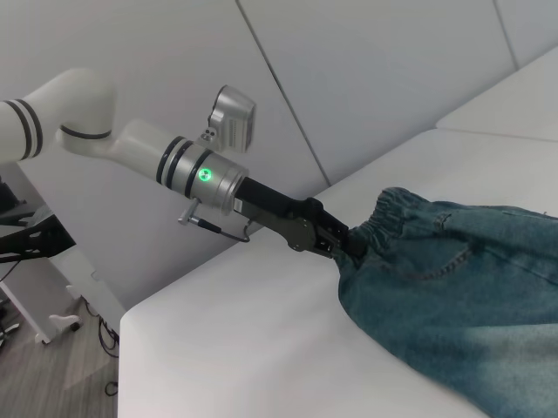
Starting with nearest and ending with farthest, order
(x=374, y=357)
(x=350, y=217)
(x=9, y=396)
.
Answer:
(x=374, y=357)
(x=350, y=217)
(x=9, y=396)

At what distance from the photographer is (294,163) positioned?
33.62 inches

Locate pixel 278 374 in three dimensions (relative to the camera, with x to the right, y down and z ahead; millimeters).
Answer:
(-6, 153, 493)

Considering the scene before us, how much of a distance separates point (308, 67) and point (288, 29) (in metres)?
0.063

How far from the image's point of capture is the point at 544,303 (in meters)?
0.401

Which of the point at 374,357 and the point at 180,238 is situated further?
the point at 180,238

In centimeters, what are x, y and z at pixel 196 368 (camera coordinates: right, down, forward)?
(-9.5, 17.1, 57.2)

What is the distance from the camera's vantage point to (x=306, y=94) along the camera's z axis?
0.821m

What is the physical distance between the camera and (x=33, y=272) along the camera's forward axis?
3.122 meters

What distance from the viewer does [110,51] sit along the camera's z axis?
73.6 centimetres

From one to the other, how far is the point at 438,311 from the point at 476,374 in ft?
0.262

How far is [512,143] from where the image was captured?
26.78 inches

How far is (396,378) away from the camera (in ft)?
1.355

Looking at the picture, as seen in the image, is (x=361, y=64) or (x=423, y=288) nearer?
(x=423, y=288)

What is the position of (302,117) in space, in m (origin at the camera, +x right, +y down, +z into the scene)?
(0.029, -0.147, 0.832)

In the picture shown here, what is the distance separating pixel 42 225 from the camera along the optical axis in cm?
154.4

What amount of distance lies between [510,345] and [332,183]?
1.747ft

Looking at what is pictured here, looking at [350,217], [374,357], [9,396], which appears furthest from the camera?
[9,396]

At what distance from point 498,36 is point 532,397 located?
697 millimetres

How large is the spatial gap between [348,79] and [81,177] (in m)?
0.429

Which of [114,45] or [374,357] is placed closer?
[374,357]

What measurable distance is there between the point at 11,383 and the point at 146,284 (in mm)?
2244

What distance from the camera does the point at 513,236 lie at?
459mm
